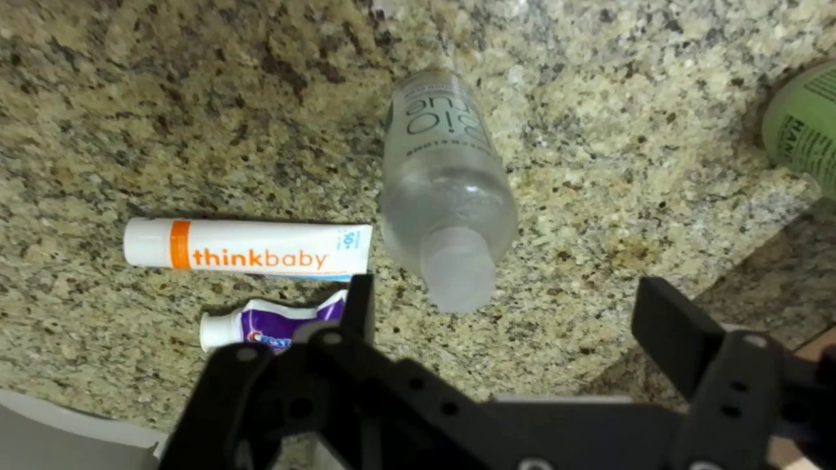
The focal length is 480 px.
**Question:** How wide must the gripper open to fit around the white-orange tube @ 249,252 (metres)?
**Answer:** Roughly 0.037 m.

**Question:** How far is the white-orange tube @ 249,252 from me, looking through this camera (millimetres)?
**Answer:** About 329 mm from the camera.

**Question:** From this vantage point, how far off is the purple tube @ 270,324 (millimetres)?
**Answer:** It's about 378 mm away.

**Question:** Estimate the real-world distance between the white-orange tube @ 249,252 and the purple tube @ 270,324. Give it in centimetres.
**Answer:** Around 7.6 cm.

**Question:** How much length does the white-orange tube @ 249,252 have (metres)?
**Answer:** I make the white-orange tube @ 249,252 about 0.161 m.

